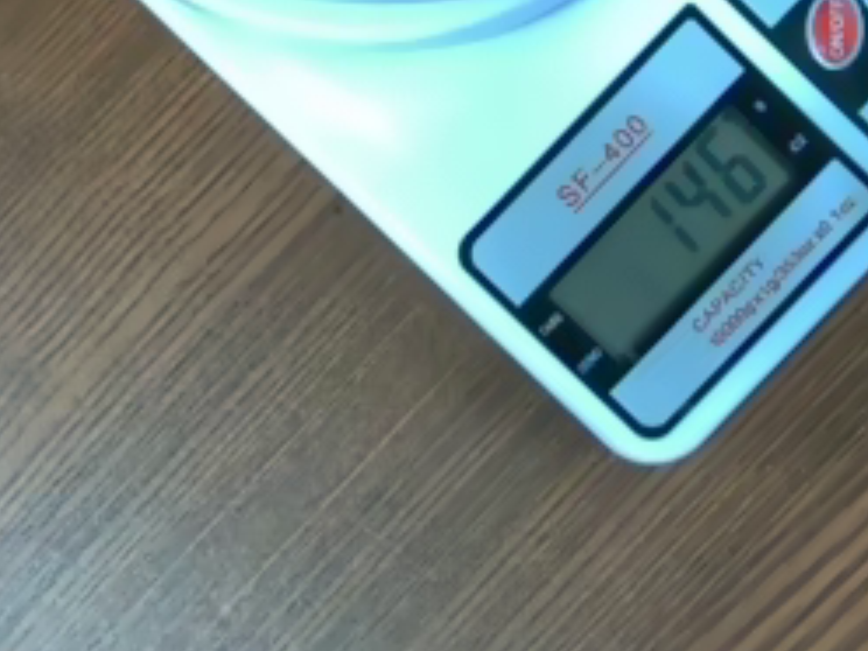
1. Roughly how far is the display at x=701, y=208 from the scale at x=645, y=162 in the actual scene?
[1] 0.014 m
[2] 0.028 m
1
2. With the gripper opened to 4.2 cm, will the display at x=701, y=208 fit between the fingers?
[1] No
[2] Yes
2
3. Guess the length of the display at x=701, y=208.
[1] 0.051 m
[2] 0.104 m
1
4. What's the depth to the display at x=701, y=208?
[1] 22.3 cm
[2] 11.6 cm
1
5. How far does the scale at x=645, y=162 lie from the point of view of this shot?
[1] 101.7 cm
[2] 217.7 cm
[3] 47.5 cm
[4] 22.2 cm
4
